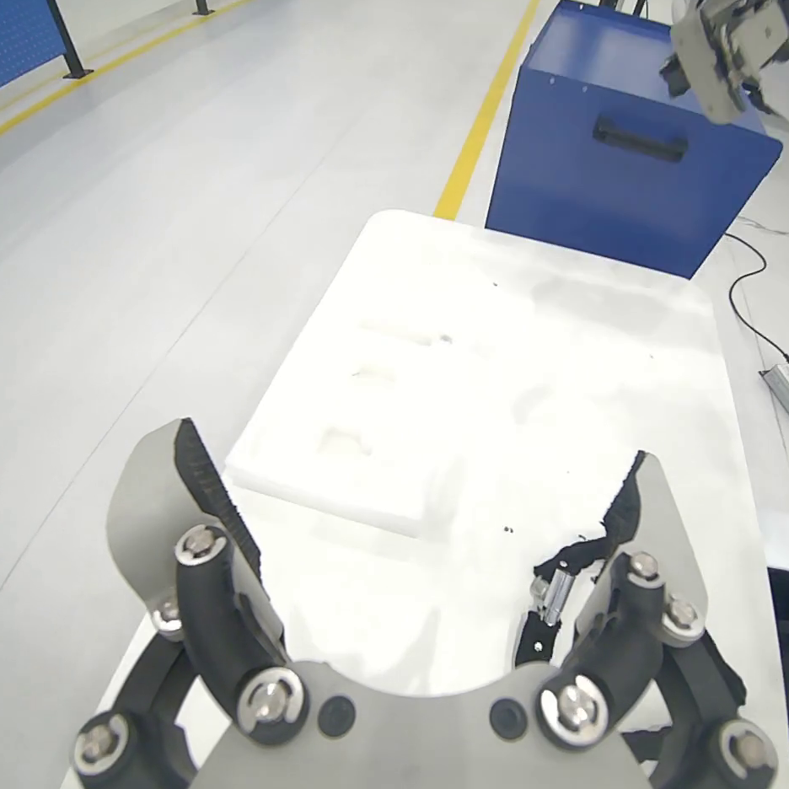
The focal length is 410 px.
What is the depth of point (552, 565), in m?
0.400
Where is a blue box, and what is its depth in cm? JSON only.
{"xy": [614, 168], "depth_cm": 63.8}
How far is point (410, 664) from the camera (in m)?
0.349
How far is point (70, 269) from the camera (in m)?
1.408
